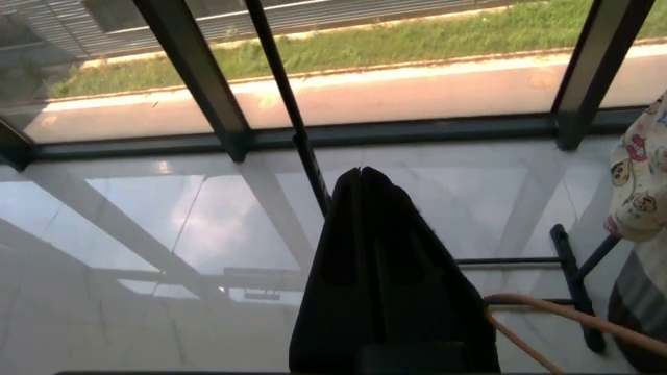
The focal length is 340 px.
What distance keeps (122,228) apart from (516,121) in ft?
4.916

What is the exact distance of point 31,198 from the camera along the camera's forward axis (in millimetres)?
1441

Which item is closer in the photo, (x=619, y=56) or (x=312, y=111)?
(x=619, y=56)

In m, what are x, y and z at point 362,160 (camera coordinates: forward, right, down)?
(1.309, 0.117, -0.104)

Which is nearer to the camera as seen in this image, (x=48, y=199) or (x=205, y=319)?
(x=205, y=319)

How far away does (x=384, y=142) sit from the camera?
1317mm

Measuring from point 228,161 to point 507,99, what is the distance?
106.4cm

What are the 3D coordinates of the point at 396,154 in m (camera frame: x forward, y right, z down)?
(1.275, 0.242, -0.125)

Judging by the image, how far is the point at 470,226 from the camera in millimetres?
1078

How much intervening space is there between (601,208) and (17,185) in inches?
88.87

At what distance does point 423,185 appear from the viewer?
1184 mm

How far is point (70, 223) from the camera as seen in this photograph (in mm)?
1325

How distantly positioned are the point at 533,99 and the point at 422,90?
37.3cm

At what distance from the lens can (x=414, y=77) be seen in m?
1.163

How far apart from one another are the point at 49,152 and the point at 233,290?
46.76 inches

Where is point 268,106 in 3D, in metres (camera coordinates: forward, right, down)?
(1.292, -0.240, -0.308)

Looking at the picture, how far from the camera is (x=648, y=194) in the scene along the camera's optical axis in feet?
1.580

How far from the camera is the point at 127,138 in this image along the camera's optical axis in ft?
4.950

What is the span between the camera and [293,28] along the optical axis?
1.099 m

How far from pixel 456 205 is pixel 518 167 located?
258 mm
